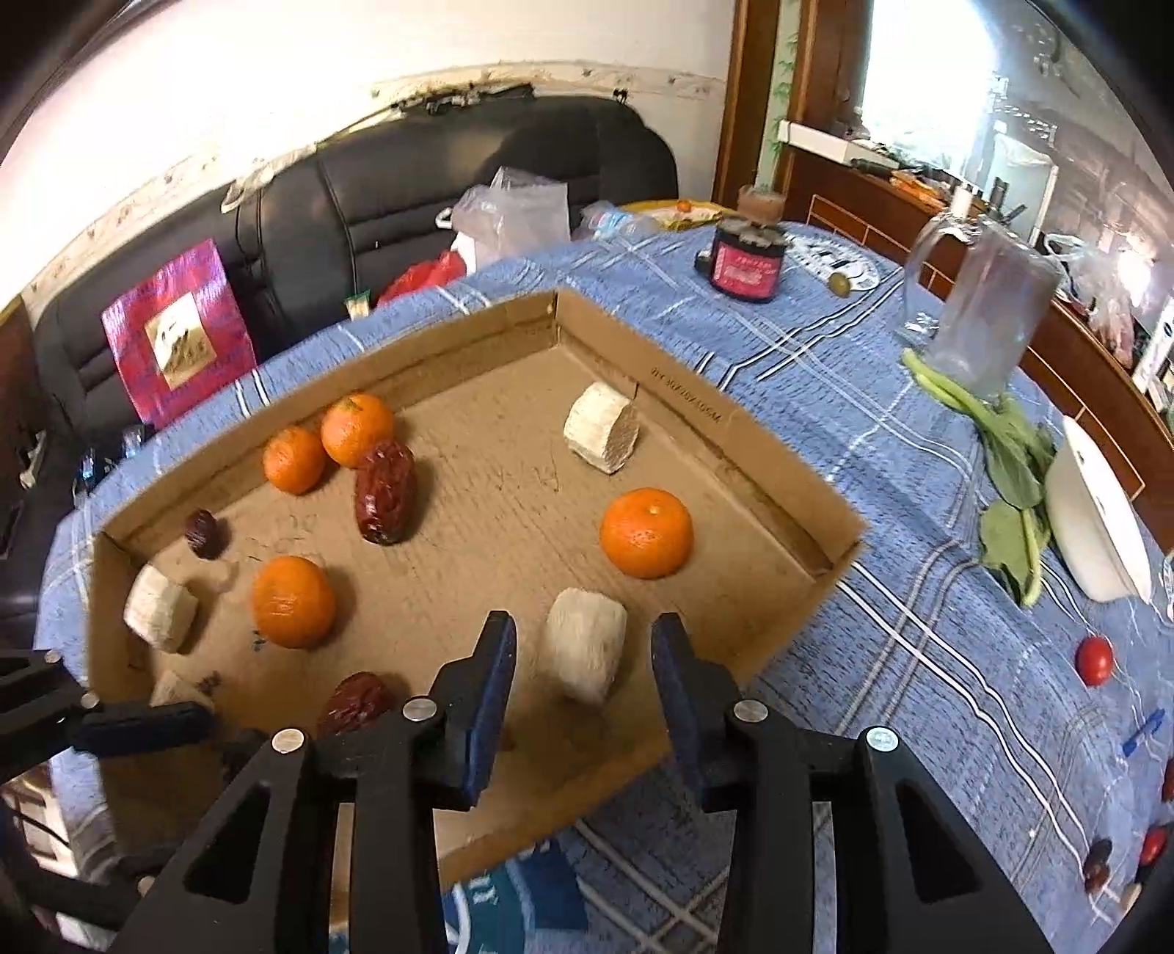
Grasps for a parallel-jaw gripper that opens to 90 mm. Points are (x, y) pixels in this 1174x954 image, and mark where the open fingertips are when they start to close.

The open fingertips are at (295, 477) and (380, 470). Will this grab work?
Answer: No

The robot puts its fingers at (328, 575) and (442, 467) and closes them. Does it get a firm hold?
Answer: No

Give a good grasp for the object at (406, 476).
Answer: [[343, 500], [442, 501]]

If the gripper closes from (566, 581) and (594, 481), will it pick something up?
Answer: No

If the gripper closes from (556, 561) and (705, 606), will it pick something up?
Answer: No

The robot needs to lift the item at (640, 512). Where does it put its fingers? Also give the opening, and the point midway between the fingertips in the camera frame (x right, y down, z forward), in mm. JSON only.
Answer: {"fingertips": [[572, 522], [714, 567]], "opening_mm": 57, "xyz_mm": [24, 15, 170]}

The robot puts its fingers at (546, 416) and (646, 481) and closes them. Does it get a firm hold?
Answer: Yes

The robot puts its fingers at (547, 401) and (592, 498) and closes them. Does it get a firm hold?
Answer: No

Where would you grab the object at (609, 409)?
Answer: [[556, 418], [645, 463]]

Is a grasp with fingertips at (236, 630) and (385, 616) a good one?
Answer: Yes

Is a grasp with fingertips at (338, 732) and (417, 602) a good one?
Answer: No

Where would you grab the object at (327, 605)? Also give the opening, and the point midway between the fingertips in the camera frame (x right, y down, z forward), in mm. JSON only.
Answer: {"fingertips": [[266, 670], [344, 557]], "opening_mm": 56, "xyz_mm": [-106, 41, 146]}

